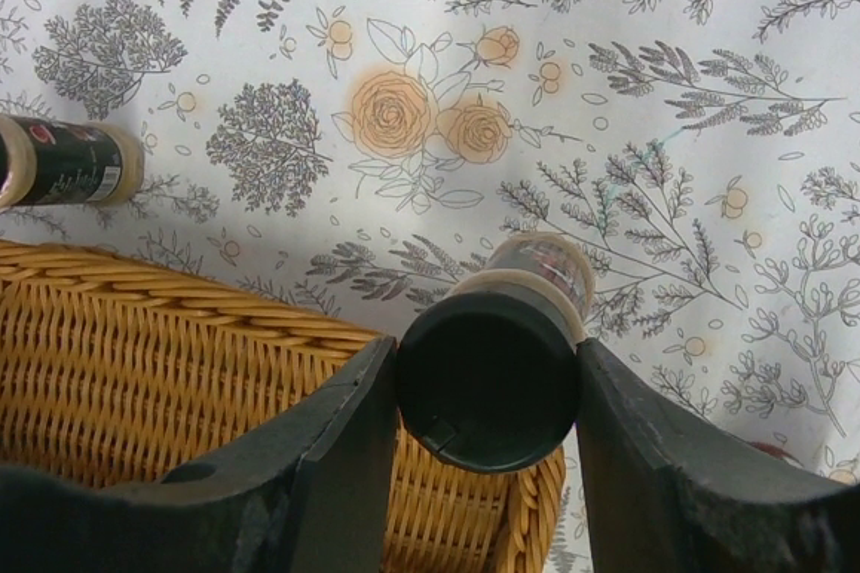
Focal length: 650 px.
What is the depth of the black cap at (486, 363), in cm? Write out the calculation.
True span: about 3.8 cm
Edges: (484, 292), (490, 472)
Span in the image = sqrt((490 - 484)^2 + (472 - 292)^2) = 180 px
Distance = focal length * true span / span in the image = 650 * 3.8 / 180 = 13.7 cm
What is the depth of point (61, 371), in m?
0.32
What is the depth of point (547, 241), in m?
0.23
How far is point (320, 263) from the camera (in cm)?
30.6
